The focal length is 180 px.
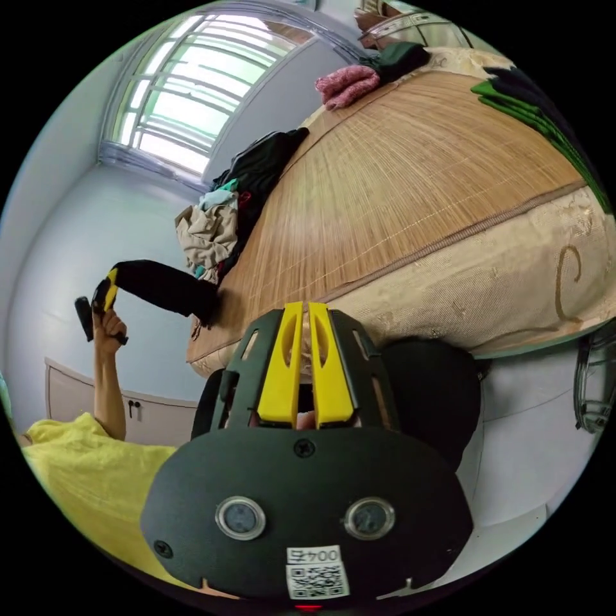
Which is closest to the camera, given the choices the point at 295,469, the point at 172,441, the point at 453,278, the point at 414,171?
the point at 295,469

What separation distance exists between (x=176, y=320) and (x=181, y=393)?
2.869 ft

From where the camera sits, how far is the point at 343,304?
10.87 inches

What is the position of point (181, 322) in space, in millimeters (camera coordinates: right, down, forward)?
(-1529, 121, 1918)

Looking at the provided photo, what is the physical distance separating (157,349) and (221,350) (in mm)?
1709

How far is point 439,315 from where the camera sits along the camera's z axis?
178 millimetres

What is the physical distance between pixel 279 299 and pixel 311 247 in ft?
0.457

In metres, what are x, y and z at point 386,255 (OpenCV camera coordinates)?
(0.114, -0.080, 0.231)

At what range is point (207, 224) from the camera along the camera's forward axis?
0.787 metres

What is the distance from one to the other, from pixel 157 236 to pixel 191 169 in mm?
1358

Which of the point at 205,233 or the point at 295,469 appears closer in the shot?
the point at 295,469

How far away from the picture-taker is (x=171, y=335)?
1.800 metres

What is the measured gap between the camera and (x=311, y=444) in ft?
0.156

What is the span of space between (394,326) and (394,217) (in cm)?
16.5

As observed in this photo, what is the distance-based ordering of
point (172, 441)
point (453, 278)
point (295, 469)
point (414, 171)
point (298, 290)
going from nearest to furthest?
point (295, 469) → point (453, 278) → point (414, 171) → point (298, 290) → point (172, 441)

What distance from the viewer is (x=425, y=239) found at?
188 millimetres

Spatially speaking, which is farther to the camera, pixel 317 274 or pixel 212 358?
pixel 212 358

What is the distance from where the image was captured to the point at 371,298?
0.789 ft

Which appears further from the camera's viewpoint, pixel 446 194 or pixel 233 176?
pixel 233 176

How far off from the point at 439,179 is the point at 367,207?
0.451 feet

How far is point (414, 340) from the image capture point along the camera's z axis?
21.7cm

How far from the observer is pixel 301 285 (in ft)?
1.210

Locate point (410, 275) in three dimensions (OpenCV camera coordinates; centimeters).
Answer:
(13.0, -4.6, 19.9)
